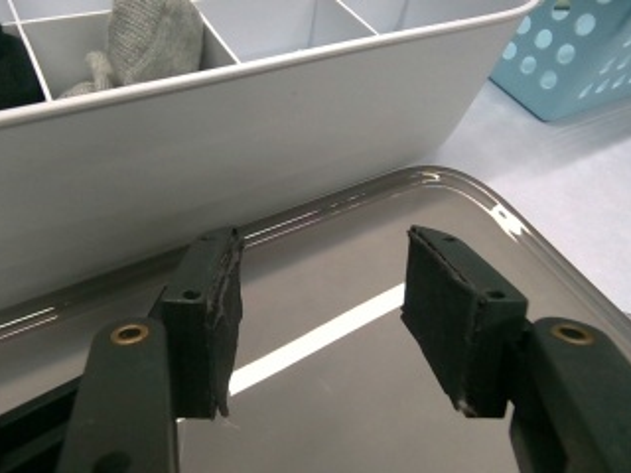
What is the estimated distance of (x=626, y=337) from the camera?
0.561ft

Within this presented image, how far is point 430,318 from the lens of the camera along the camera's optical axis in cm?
8.7

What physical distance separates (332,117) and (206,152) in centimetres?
4.5

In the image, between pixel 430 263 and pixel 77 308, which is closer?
pixel 430 263

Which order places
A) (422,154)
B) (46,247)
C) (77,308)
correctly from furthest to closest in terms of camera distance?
(422,154)
(77,308)
(46,247)

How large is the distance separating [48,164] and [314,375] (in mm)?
100

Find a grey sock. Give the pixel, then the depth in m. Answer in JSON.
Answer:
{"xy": [148, 38], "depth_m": 0.134}

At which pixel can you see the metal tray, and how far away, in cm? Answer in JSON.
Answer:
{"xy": [375, 393], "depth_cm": 14.3}

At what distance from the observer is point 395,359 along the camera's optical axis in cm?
15.1

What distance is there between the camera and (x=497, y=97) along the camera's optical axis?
26.7 cm

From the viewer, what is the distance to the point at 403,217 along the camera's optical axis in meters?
0.191

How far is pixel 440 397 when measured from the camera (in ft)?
0.479

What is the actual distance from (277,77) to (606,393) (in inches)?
3.83

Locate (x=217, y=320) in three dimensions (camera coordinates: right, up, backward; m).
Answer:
(-0.017, -0.015, -0.075)

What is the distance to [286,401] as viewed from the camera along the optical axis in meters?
0.136

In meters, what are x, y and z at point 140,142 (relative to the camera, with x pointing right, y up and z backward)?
(-0.045, 0.024, -0.106)

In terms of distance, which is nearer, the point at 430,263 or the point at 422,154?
the point at 430,263

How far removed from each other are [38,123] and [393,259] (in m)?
0.132

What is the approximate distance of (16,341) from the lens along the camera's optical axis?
0.128 m
